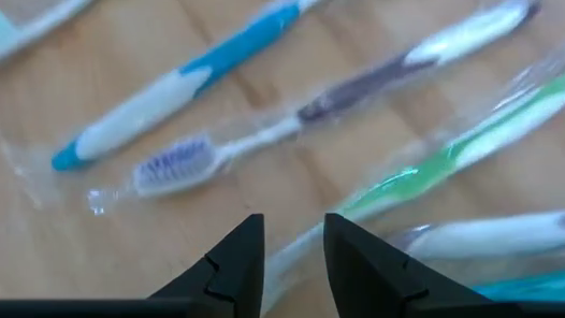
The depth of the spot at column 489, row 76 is 5.8 in.
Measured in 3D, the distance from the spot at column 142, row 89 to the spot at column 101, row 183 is 1.6 in.
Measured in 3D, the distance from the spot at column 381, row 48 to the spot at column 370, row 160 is 2.0 in.
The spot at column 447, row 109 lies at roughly 5.6 in from the camera.
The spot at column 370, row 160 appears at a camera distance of 5.3 in.
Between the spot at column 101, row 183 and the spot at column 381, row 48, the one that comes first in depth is the spot at column 101, row 183.
